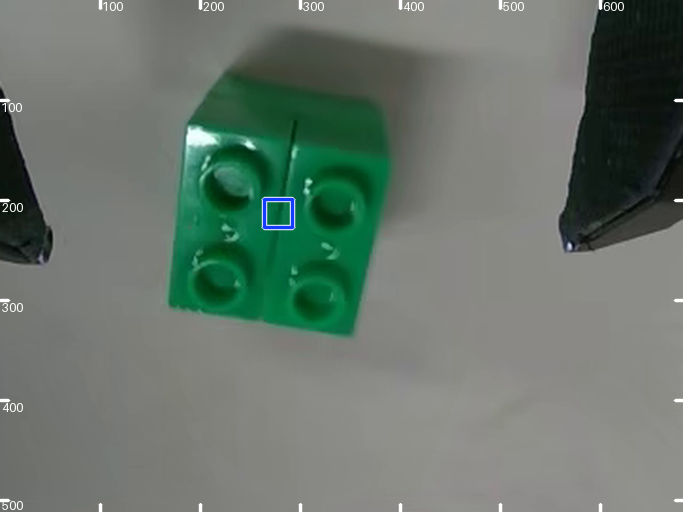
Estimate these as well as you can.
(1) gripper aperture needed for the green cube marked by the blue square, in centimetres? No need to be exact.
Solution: 3 centimeters wide.
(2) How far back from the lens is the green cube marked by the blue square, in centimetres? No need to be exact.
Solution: It's about 12 centimeters away.
